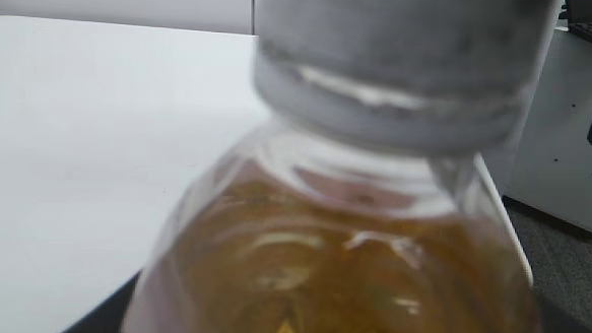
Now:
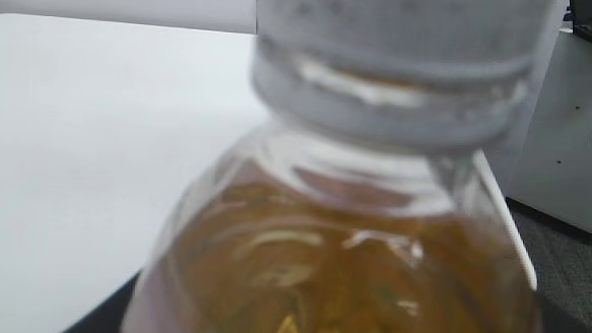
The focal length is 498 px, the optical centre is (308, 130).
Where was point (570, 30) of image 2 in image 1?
[565, 29]
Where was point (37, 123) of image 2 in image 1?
[33, 125]
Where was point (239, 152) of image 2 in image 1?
[240, 152]
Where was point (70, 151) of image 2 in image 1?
[67, 153]
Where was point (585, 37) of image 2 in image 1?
[581, 35]
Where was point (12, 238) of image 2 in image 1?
[10, 239]
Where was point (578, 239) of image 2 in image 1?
[575, 236]
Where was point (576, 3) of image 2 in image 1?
[571, 1]
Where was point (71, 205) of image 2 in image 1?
[68, 207]
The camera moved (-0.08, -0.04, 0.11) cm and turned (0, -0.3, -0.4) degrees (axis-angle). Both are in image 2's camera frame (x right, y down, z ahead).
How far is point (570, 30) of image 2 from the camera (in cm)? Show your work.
Match in image 1: (565, 29)
Lens distortion: small
Without the rotation = (565, 29) rotated by (0, 0.3, 0.4) degrees = (569, 31)
Disparity in x = 569 - 570 = -1 px, too small to triangulate
Depth by eye: about 111.7 cm
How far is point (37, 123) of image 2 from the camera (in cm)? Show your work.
Match in image 1: (33, 125)
Lens distortion: small
Without the rotation = (33, 125) rotated by (0, 0.3, 0.4) degrees = (36, 123)
Disparity in x = 36 - 37 = -1 px, too small to triangulate
Depth by eye: about 43.0 cm
